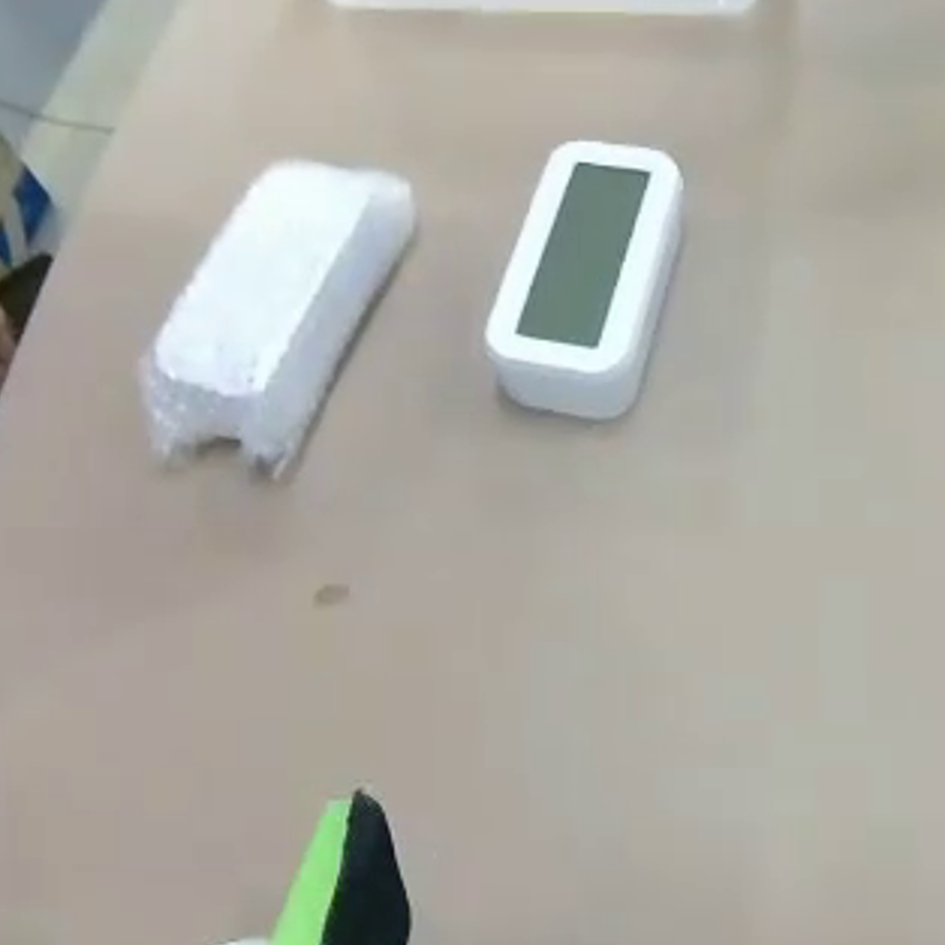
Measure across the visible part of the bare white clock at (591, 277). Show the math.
True span ≈ 7.4 cm
Edges: (513, 258), (662, 295)
Span in the image = √((662 − 513)² + (295 − 258)²) = 154 px
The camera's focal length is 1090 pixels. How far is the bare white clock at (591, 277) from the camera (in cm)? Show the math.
Depth = focal length × true span ÷ span in the image = 1090 × 7.4 ÷ 154 = 52.4 cm
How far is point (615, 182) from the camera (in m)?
0.532
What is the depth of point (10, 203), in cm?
172.8
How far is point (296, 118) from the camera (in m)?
0.635
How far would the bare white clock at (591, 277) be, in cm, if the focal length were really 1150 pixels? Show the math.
Depth = focal length × true span ÷ span in the image = 1150 × 7.4 ÷ 154 = 55.3 cm
